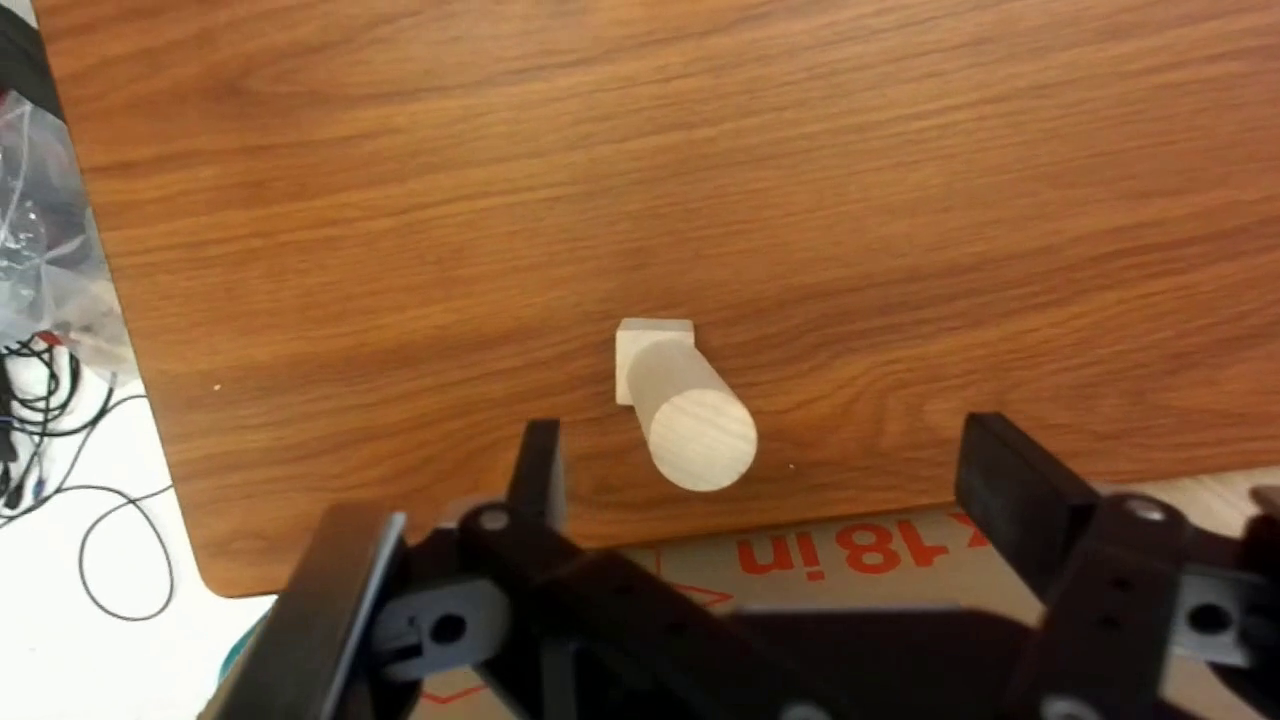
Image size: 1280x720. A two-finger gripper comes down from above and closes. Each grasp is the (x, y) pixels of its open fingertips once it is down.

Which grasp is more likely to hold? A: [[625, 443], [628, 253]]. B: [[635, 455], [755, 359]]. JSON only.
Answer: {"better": "B", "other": "slips"}

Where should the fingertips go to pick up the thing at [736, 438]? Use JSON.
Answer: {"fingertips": [[653, 500], [715, 310]]}

